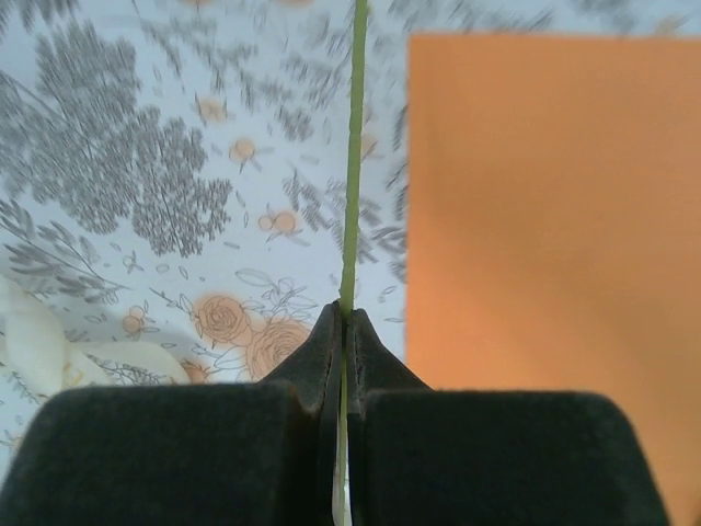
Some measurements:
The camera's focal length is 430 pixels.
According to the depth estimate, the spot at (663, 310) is 258 millimetres from the camera.
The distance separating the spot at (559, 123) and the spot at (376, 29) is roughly 119 millimetres.
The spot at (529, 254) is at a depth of 254 millimetres.
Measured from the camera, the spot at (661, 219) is 255 millimetres away.
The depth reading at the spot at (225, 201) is 247 millimetres.
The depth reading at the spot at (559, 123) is 250 millimetres.
